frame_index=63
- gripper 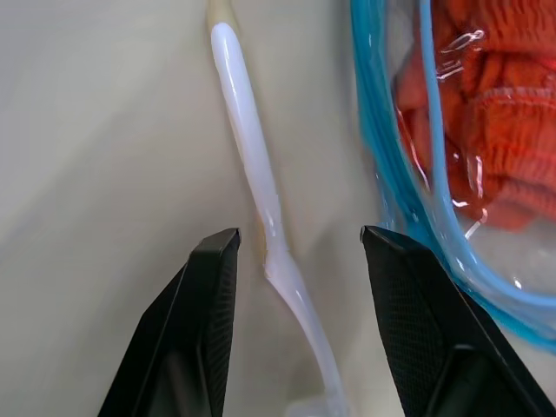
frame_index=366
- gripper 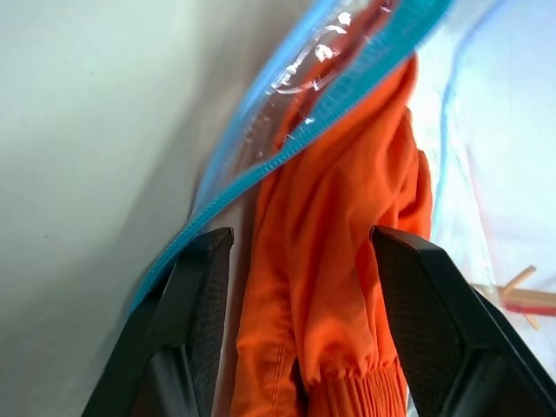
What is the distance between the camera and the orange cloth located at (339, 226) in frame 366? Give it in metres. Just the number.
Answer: 0.106
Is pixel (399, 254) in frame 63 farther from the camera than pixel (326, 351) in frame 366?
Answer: no
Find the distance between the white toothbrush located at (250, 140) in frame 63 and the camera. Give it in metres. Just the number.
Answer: 0.107
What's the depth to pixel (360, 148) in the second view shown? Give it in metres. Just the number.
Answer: 0.112
